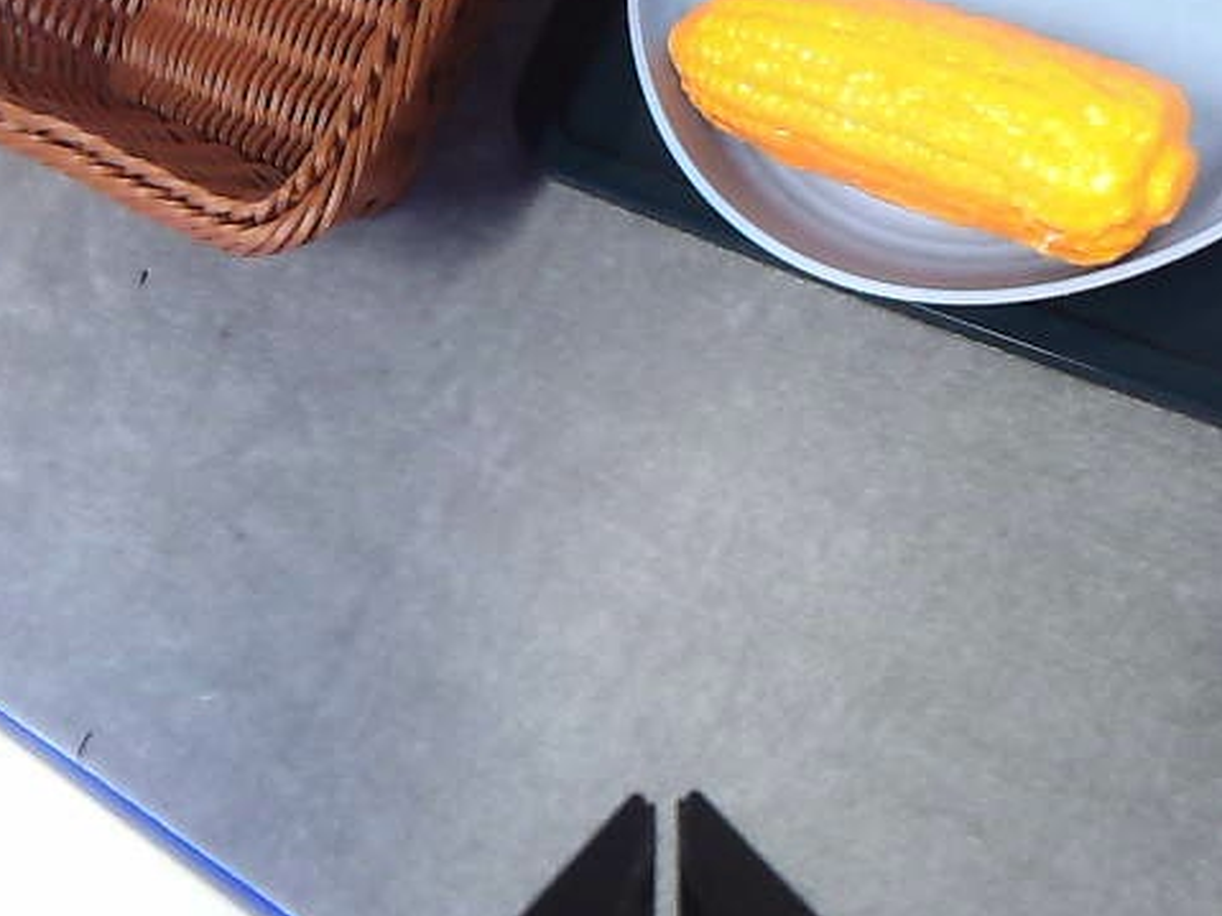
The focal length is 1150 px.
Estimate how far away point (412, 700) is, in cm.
33.6
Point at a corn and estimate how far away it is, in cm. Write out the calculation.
Position in the image: (934, 116)
Endpoints: (676, 24), (1187, 194)
Size in the image = √((1187 − 676)² + (194 − 24)²) = 539 px
Actual size ≈ 13.4 cm
Distance from the camera = focal length × actual size / size in the image = 1150 × 13.4 / 539 = 28.6 cm
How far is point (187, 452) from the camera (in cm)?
37.9
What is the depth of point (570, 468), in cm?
33.0
